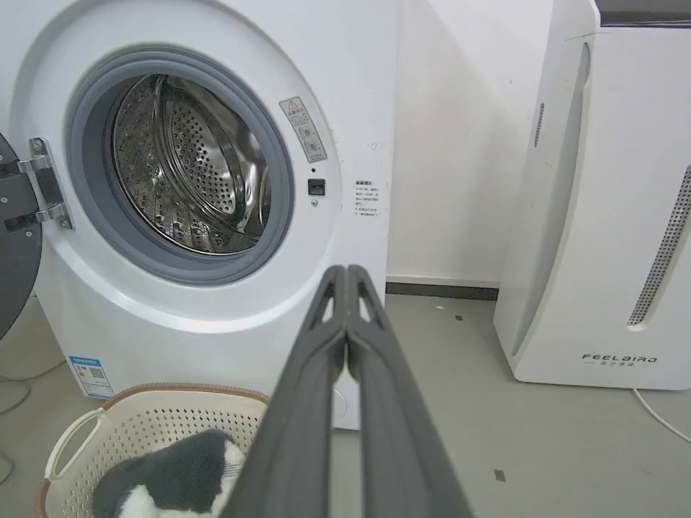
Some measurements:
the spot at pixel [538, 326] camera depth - 0.698 m
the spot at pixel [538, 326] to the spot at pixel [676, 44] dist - 0.493 m
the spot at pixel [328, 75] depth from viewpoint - 0.390 m
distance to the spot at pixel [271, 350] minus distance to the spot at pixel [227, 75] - 0.163 m
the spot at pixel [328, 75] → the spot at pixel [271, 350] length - 0.419 m
